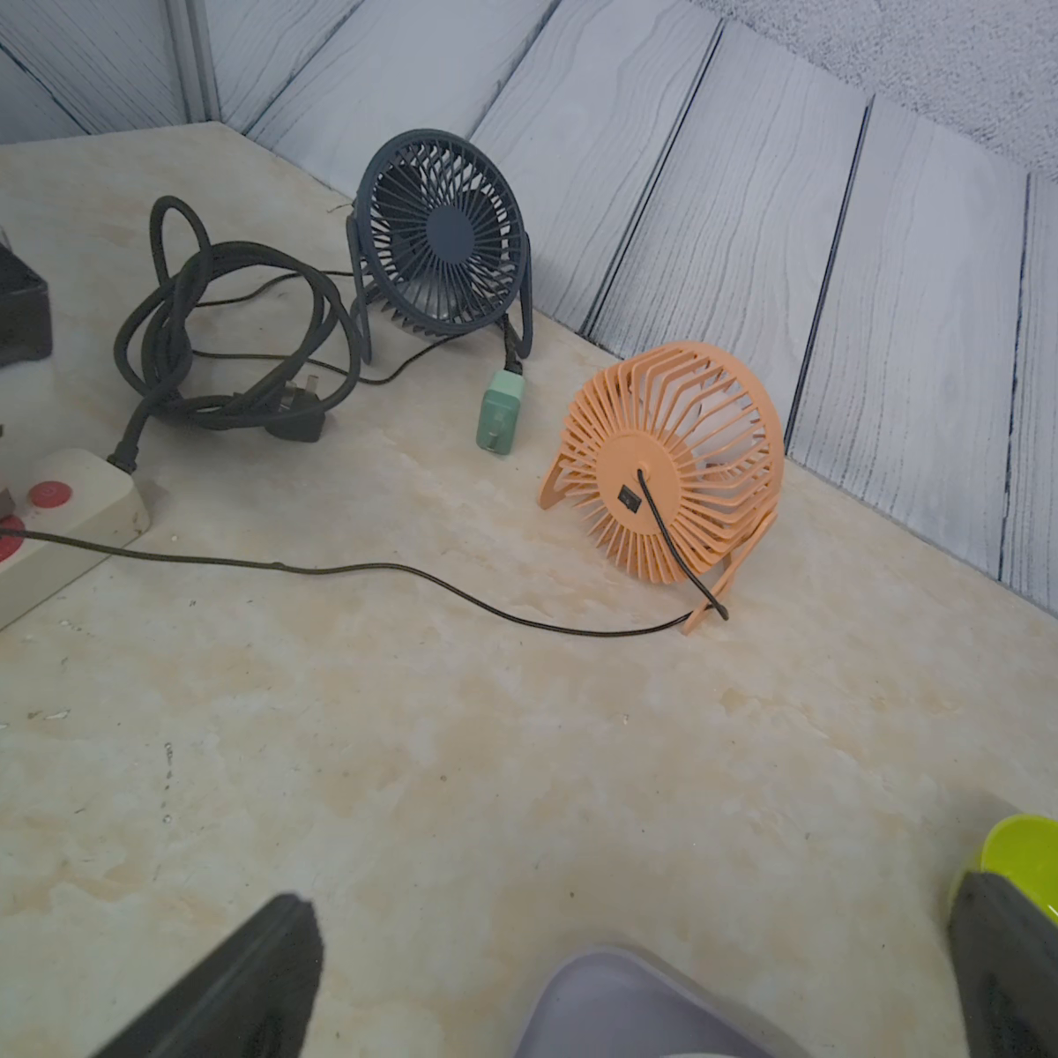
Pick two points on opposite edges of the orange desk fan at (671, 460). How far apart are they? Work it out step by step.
Actual size: about 13.5 cm
Edges: (584, 385), (760, 538)
Apparent size = sqrt((760 - 584)^2 + (538 - 385)^2) = 233 px
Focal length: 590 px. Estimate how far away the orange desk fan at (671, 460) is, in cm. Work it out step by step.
Depth = focal length * actual size / apparent size = 590 * 13.5 / 233 = 34.2 cm
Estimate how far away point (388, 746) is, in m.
0.29
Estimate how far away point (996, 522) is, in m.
0.53
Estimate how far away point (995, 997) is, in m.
0.08
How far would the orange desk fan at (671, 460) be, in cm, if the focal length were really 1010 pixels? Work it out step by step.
Depth = focal length * actual size / apparent size = 1010 * 13.5 / 233 = 58.5 cm
